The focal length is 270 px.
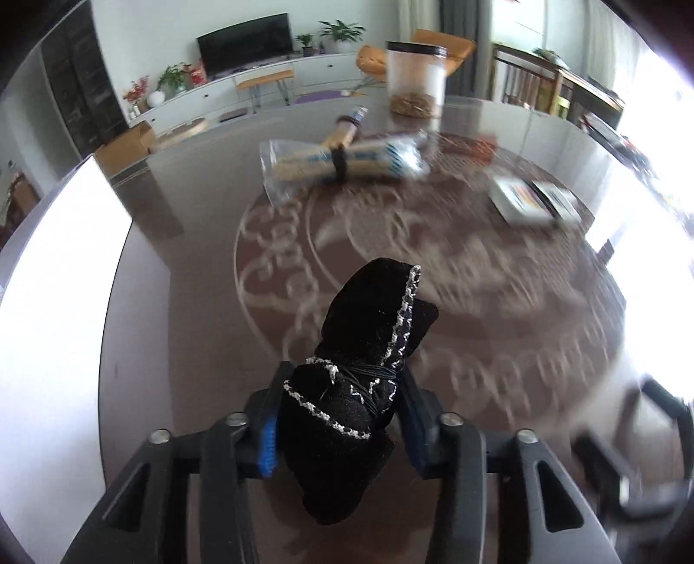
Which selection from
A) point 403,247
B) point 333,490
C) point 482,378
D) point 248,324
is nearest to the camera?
point 333,490

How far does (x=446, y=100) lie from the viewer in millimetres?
376

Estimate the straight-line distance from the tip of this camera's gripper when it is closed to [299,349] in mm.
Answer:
27

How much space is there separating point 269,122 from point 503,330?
16.30 inches

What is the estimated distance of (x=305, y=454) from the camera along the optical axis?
81mm

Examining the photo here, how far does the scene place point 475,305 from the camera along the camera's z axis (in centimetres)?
14.9

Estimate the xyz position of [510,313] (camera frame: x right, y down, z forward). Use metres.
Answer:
(0.107, 0.008, 0.144)

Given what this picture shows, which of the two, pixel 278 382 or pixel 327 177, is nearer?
pixel 278 382

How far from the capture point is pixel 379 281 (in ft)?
0.346

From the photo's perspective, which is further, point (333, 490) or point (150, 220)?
point (150, 220)

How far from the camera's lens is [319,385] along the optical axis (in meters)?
0.086

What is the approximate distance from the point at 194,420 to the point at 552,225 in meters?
0.318

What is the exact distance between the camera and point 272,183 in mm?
230

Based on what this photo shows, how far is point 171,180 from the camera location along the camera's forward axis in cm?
27.6

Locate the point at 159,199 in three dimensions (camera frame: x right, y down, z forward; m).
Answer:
(-0.221, -0.123, 0.254)

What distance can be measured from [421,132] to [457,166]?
0.093 metres

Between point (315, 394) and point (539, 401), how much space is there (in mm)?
127

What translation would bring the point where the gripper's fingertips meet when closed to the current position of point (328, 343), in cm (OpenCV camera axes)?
(-0.4, -1.9, -3.3)

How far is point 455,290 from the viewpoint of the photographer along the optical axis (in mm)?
156

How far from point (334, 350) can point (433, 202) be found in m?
0.166

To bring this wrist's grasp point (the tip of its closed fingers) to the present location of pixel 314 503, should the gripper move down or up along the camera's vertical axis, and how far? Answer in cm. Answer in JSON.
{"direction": "down", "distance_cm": 4.0}

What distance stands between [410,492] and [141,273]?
25.5cm

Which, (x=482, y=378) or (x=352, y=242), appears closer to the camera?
(x=482, y=378)

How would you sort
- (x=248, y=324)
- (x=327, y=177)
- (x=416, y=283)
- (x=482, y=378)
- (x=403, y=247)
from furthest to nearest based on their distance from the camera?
(x=327, y=177) > (x=403, y=247) > (x=248, y=324) > (x=482, y=378) > (x=416, y=283)

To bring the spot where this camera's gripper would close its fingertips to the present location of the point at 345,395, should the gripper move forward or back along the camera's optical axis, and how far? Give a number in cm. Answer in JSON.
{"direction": "back", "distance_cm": 4.7}

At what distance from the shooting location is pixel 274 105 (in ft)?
6.134

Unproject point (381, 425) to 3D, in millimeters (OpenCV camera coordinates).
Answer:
(14, 44, 86)
